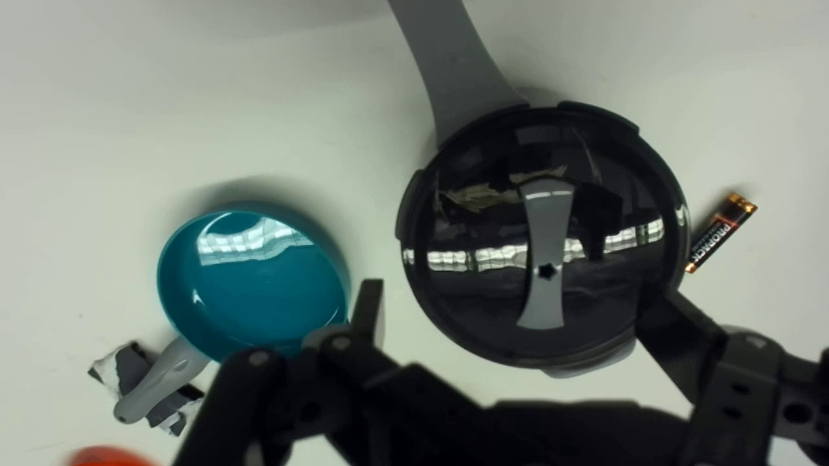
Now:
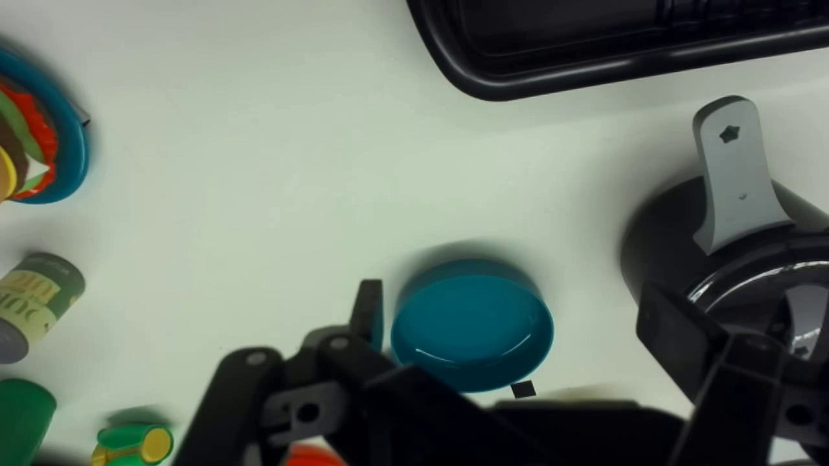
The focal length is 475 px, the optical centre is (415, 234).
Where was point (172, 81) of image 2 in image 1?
out of view
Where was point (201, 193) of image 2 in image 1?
out of view
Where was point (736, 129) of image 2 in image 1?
out of view
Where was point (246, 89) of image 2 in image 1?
out of view
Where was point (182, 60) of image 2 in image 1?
out of view
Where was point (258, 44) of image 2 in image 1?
out of view
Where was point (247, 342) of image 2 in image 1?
[20, 303]
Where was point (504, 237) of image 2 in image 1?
[287, 176]
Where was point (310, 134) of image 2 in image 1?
[42, 32]
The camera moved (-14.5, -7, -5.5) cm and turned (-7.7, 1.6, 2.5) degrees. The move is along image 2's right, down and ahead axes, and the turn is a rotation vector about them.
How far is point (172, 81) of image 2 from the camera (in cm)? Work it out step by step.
Same point in image 1: out of view, so can't triangulate
Depth ≈ 26.5 cm
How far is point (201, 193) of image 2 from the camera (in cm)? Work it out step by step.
Same point in image 1: out of view, so can't triangulate
Depth ≈ 30.3 cm
